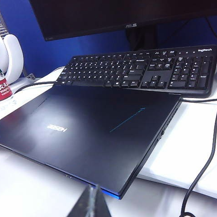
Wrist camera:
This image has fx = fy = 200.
(1) Please determine whether the white fan at (x=2, y=50) is closer to the camera than pixel (x=207, y=93).
Solution: No
(2) Measure the white fan at (x=2, y=50) to pixel (x=132, y=81), straight line. In cm, please.
Solution: Somewhere around 49.1 cm.
(3) ok so pixel (x=132, y=81) and pixel (x=0, y=144), which one is further away from the camera in this shot
Solution: Pixel (x=132, y=81) lies farther out.
